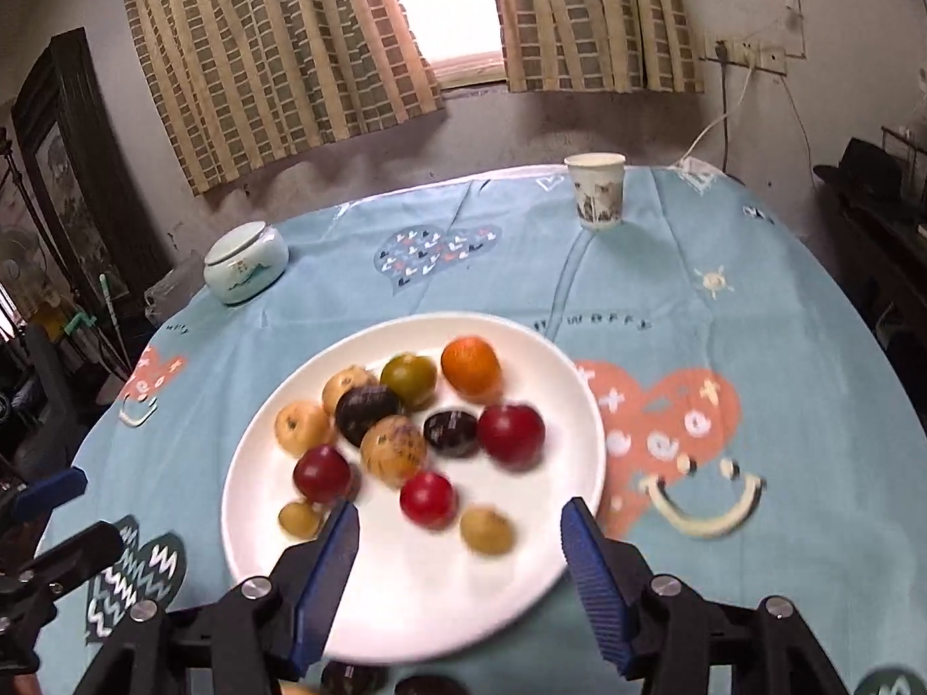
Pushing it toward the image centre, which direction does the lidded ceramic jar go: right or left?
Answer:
right
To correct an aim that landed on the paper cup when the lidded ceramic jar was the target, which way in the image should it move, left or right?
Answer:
left
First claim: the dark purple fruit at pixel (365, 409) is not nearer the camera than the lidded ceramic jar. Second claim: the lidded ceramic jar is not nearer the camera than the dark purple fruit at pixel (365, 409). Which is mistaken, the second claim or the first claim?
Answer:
the first claim
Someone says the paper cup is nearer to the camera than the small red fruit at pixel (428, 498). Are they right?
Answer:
no
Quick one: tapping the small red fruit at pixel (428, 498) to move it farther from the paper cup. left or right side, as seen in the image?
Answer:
right
